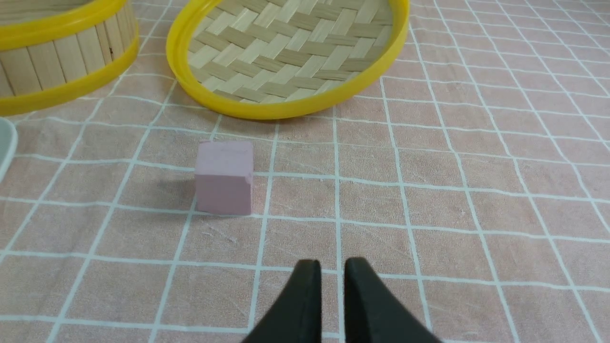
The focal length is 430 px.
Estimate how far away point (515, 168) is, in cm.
34.2
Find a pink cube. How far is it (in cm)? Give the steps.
Location: (225, 157)
Edge pixels: (224, 141), (224, 214)
Size in the image = 214 − 141 = 73 px
Actual size ≈ 4.7 cm
Depth = focal length × actual size ÷ size in the image = 430 × 4.7 ÷ 73 = 27.7 cm
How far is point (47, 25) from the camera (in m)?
0.318
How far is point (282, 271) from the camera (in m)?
0.253
